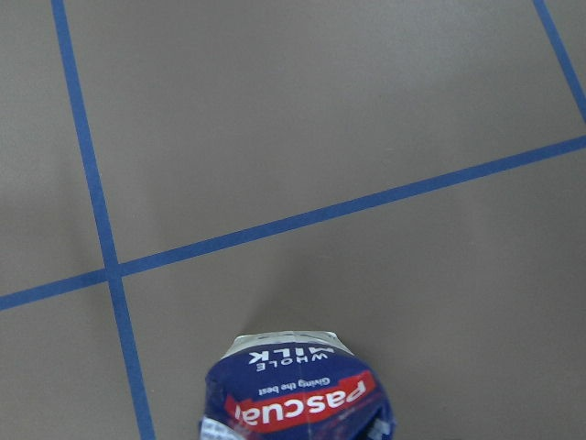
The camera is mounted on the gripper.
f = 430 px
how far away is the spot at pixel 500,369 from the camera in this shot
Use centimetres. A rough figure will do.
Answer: 31 cm
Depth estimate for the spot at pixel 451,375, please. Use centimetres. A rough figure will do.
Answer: 31 cm
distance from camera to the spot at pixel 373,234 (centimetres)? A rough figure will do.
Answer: 33 cm
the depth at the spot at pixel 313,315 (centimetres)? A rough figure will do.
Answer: 32 cm
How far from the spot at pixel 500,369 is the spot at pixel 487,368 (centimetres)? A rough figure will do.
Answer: 1 cm
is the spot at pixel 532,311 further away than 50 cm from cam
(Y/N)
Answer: N
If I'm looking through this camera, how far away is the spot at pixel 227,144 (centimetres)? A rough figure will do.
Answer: 34 cm
